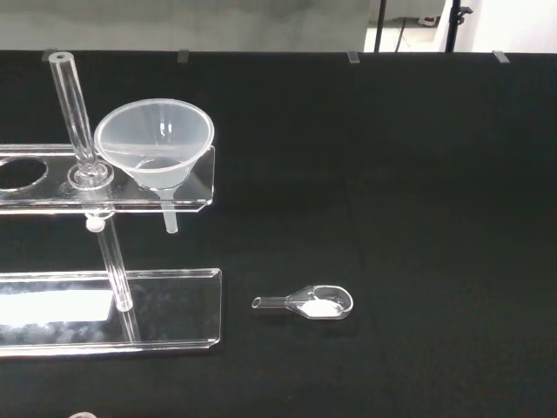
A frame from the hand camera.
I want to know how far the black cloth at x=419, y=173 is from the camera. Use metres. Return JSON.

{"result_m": 0.743}

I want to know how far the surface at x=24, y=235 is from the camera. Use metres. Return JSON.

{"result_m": 0.618}

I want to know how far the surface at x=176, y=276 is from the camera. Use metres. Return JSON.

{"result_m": 0.586}

